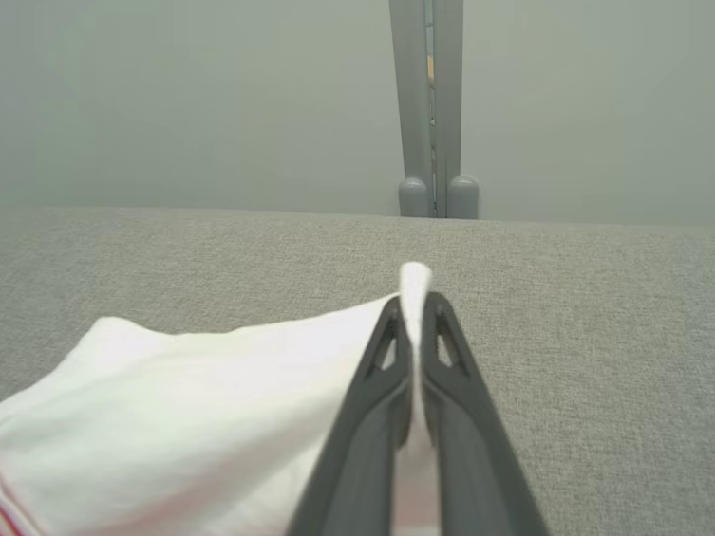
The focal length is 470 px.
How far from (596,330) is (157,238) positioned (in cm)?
29.5

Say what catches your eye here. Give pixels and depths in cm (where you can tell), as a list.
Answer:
- white sleeve (192, 434)
- grey metal post (418, 76): 53.8 cm

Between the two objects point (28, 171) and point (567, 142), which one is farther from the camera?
point (28, 171)

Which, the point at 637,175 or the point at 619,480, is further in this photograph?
the point at 637,175

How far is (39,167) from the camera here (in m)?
0.759

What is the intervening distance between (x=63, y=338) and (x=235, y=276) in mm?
96

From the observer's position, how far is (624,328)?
0.228 metres

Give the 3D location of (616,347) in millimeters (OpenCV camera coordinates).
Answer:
(127, 39, 219)

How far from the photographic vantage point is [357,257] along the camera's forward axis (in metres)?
0.301

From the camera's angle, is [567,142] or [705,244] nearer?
[705,244]

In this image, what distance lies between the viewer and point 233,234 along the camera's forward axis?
1.137 feet

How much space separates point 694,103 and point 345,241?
43.9cm

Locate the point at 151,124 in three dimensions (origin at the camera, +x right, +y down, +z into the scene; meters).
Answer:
(-0.279, -0.195, 0.659)

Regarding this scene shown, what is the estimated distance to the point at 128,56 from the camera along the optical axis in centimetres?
60.1

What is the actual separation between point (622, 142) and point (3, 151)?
34.96 inches

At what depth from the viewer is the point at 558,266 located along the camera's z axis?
0.905 feet

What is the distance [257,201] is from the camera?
70.0 cm

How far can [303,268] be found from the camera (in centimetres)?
29.6
